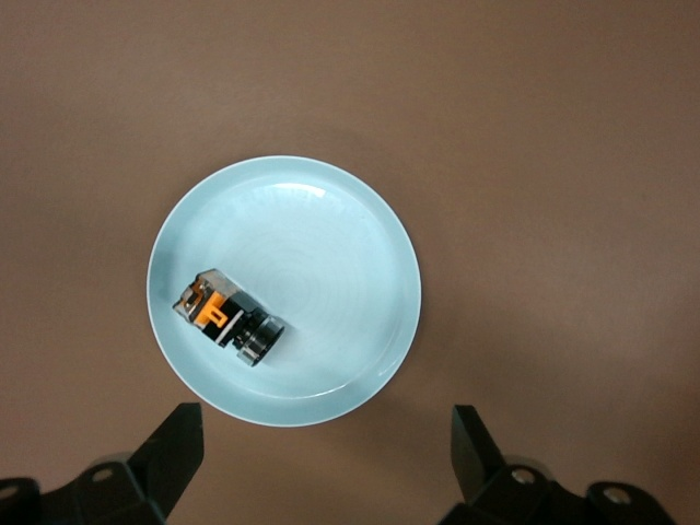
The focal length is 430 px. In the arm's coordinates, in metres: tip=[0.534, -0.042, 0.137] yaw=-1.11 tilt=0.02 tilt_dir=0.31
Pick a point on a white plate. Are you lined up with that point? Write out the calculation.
White plate: at (295, 229)
Going straight down, the gripper lands at: (339, 339)
Error right in the picture ≈ -0.028 m
Error up in the picture ≈ 0.080 m
Picture right, in the arm's axes = (cos(yaw), sin(yaw)) = (cos(-1.11), sin(-1.11)) = (0.445, -0.896)
Picture up, in the arm's axes = (-sin(yaw), cos(yaw)) = (0.896, 0.445)
Move = error right · picture right + error up · picture up = -0.028 · (0.445, -0.896) + 0.080 · (0.896, 0.445) = (0.059, 0.061) m
Goal = tip + move = (0.534, -0.042) + (0.059, 0.061) = (0.593, 0.019) m
Distance to move = √(0.059² + 0.061²) = 0.085 m
Lined up (within 0.02 m)? 0.085 ≥ 0.02, so no
